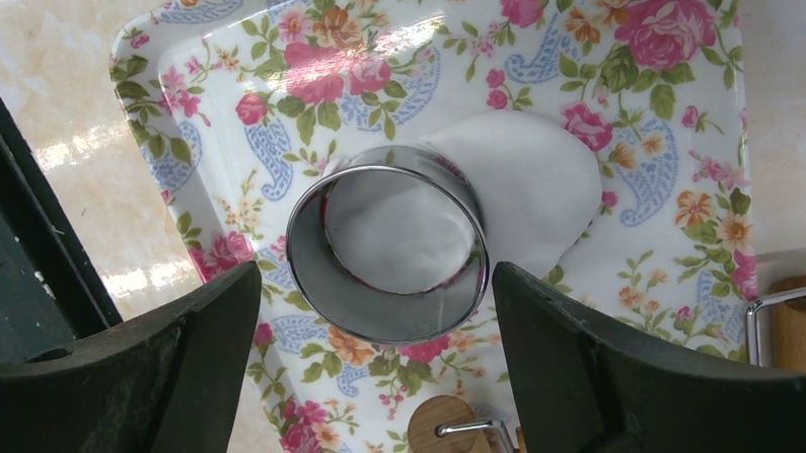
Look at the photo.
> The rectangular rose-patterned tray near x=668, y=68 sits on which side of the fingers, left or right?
right
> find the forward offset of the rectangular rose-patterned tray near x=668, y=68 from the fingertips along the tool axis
approximately 5.4 cm
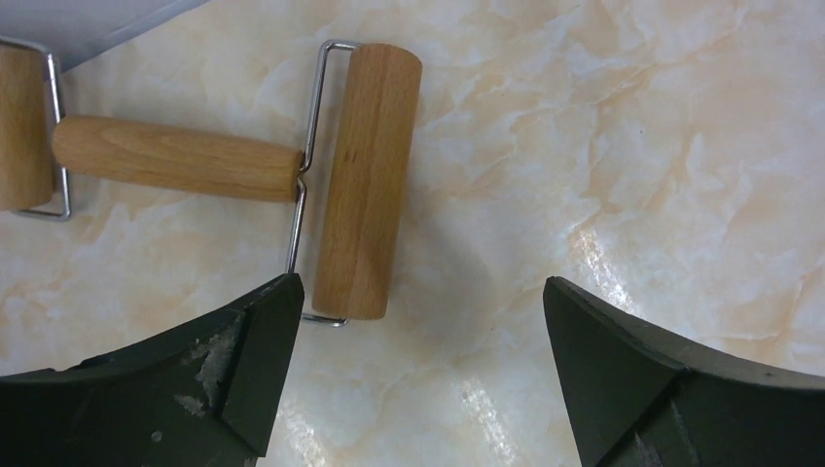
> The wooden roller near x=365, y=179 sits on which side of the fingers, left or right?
left
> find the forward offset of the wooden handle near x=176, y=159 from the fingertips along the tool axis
approximately 4.2 cm
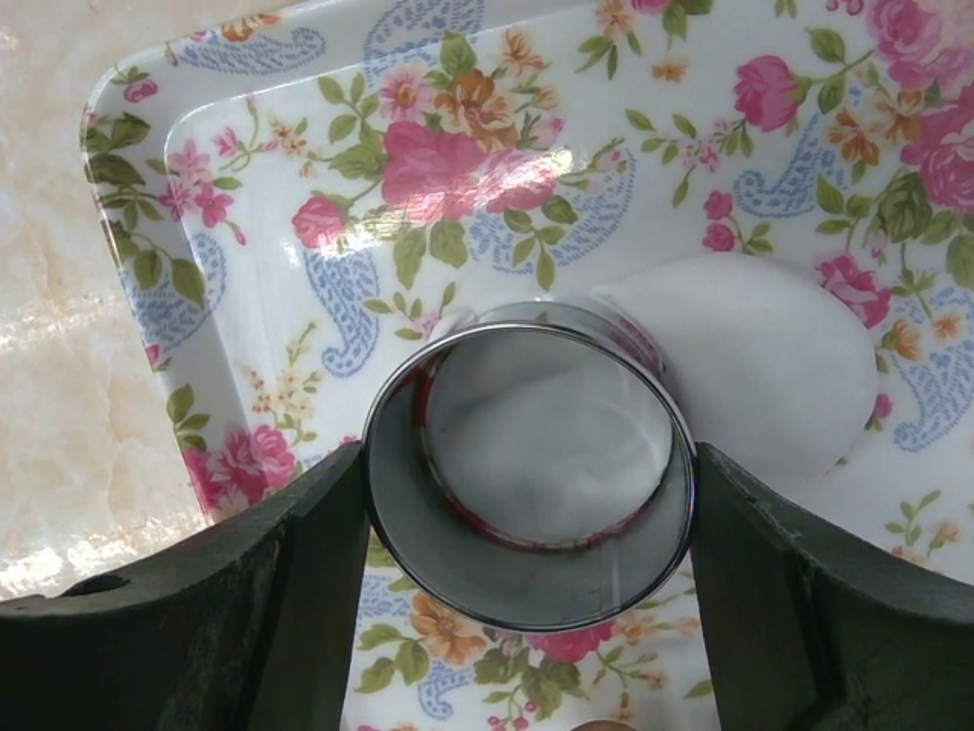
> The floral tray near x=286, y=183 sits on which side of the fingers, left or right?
left
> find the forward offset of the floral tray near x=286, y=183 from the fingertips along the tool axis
approximately 5.9 cm
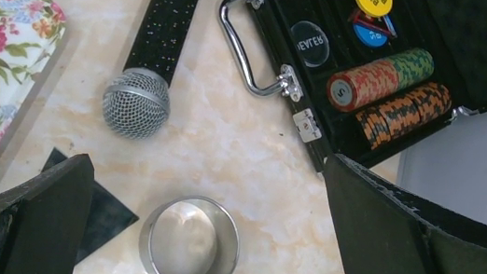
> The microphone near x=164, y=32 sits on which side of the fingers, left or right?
left
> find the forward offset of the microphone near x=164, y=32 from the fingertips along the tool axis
approximately 18.1 cm
